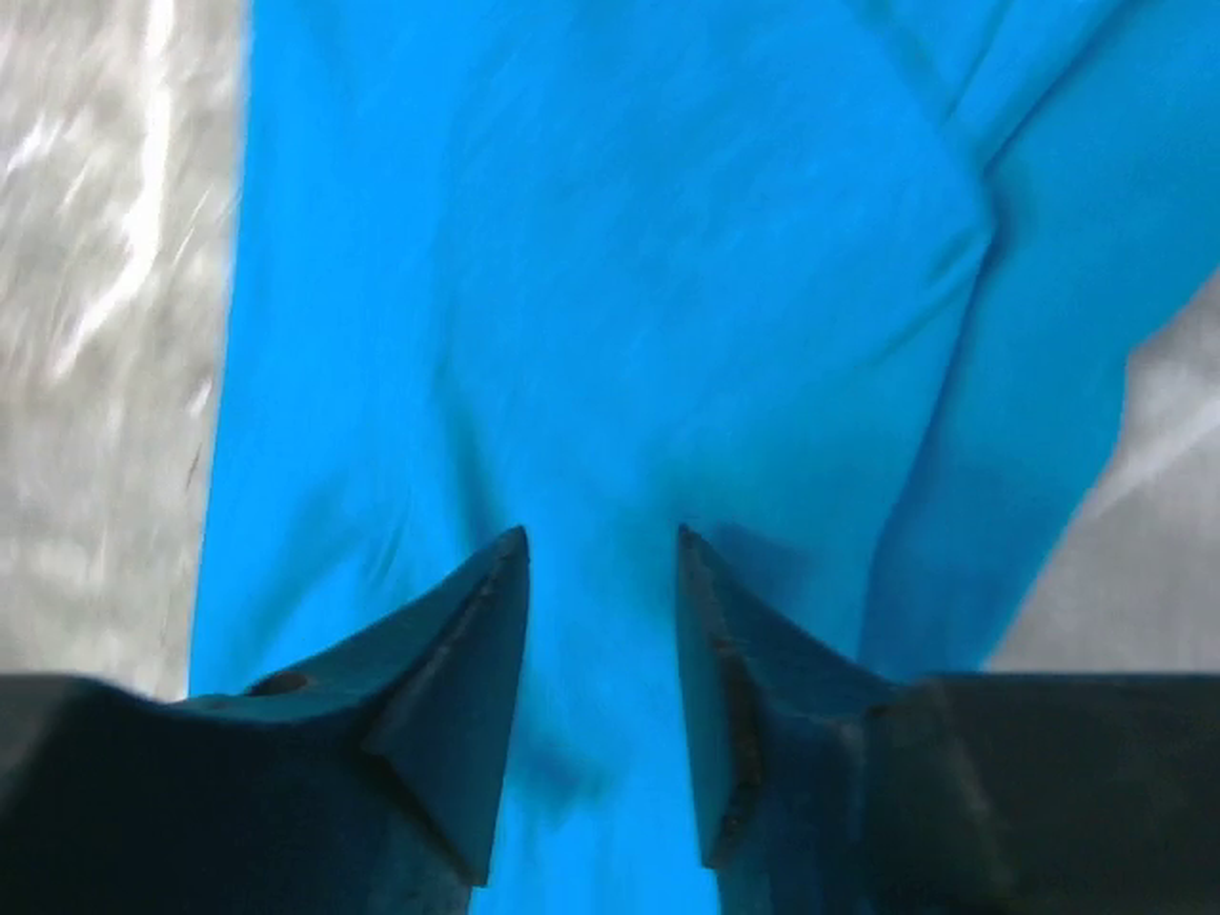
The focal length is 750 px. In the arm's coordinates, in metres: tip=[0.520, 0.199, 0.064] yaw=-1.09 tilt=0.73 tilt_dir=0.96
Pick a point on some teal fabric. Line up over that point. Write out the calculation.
Teal fabric: at (793, 277)
Where the gripper would land: (652, 504)
Gap right in the image ≈ 0.032 m
Gap up in the image ≈ 0.052 m
Image right, in the arm's axes = (cos(yaw), sin(yaw)) = (cos(-1.09), sin(-1.09)) = (0.462, -0.887)
Image up, in the arm's axes = (-sin(yaw), cos(yaw)) = (0.887, 0.462)
Move = gap right × image right + gap up × image up = 0.032 × (0.462, -0.887) + 0.052 × (0.887, 0.462) = (0.061, -0.004) m
New position = tip + move = (0.520, 0.199) + (0.061, -0.004) = (0.581, 0.195) m
Distance to move = √(0.061² + (-0.004)²) = 0.061 m
Already lined up (within 0.02 m)? 0.061 ≥ 0.02, so no
